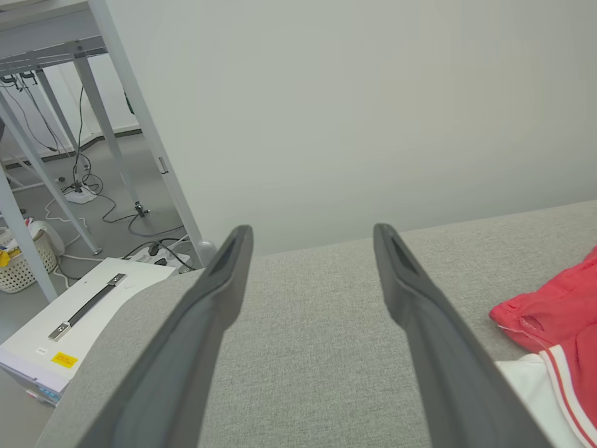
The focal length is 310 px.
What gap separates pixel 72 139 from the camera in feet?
5.996

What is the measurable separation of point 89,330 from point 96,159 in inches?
77.15

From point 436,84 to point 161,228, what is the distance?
3.495 feet

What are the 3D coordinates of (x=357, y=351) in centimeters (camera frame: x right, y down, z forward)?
(5.1, 11.1, 26.5)

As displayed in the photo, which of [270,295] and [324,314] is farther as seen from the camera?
[270,295]

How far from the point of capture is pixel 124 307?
400mm

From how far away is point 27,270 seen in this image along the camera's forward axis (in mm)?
960

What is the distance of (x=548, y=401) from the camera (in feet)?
0.676

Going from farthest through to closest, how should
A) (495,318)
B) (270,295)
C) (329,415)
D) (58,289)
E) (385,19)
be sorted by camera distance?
(58,289), (385,19), (270,295), (495,318), (329,415)

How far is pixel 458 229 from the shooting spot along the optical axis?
40.0cm

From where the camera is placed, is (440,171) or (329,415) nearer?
(329,415)

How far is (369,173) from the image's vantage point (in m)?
0.564

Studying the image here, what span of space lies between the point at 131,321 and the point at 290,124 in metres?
0.373

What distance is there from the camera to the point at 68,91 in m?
2.021

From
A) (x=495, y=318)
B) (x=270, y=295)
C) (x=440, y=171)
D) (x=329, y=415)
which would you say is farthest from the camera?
(x=440, y=171)

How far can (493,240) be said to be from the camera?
14.17 inches

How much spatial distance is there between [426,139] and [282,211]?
300mm

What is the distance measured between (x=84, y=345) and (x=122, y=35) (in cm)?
53.8

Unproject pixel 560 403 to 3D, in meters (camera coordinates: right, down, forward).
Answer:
(0.182, 0.125, 0.202)

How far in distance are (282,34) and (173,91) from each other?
0.642ft

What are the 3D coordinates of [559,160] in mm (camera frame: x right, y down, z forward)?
(495, -120, 549)

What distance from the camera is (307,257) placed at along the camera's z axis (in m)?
0.402

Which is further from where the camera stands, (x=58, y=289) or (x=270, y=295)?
(x=58, y=289)
